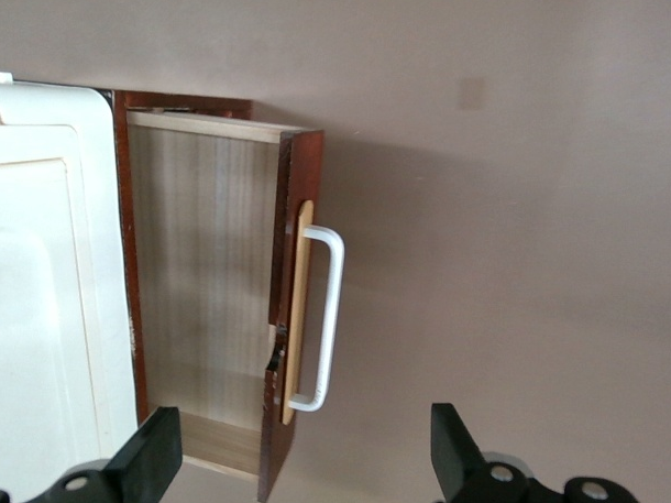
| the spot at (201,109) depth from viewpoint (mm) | 374 |
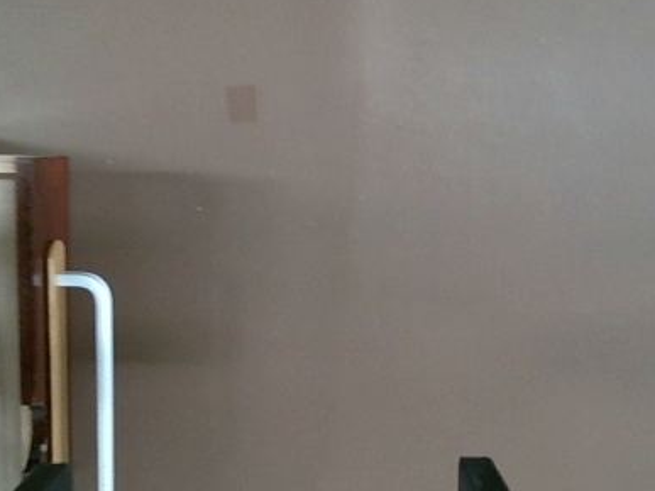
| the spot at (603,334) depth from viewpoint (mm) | 607 |
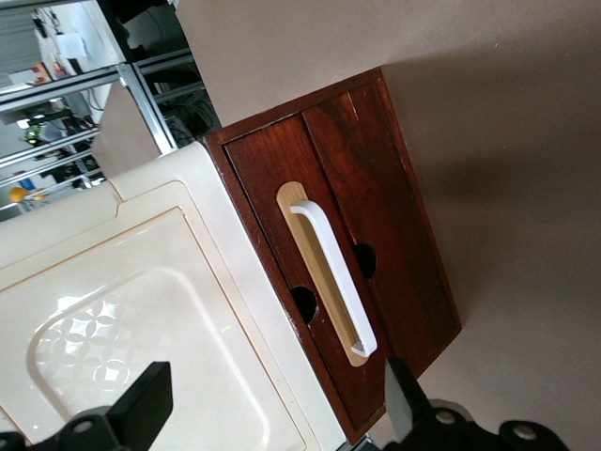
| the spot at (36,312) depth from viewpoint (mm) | 236 |
